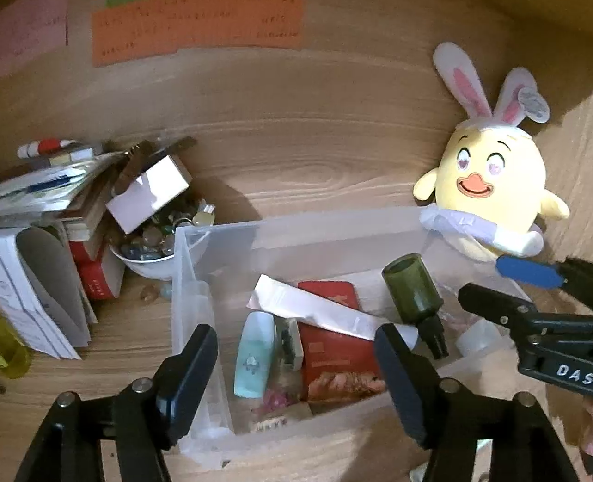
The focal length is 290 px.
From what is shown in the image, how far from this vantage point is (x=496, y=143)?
0.820 feet

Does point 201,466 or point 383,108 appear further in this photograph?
point 383,108

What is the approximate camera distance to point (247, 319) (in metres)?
0.22

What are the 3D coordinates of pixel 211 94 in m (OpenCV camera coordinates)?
(-0.084, -0.148, 0.249)

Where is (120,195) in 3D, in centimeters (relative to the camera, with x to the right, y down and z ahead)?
(-14.9, -4.0, 20.6)

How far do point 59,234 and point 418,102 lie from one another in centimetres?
40.8

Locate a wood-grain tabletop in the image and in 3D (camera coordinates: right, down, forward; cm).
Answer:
(296,479), at (0.0, 15.3, 13.5)

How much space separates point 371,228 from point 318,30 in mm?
212

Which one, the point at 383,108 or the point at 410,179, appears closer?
the point at 383,108

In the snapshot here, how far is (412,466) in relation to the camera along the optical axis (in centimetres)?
13.9

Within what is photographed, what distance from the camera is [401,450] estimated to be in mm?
151

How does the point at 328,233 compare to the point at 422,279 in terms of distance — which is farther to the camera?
the point at 328,233

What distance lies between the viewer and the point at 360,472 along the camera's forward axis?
139 millimetres

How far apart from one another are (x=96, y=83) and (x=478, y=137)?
415 mm

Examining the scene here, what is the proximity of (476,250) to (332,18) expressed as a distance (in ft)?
0.90

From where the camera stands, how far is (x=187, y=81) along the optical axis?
23.2cm

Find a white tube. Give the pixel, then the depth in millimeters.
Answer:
[324, 313], 227 millimeters

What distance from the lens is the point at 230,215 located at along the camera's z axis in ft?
1.09

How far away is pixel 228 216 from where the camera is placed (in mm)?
334

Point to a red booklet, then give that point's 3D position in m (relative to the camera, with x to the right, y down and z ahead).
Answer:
(334, 354), at (0.027, 0.081, 0.190)
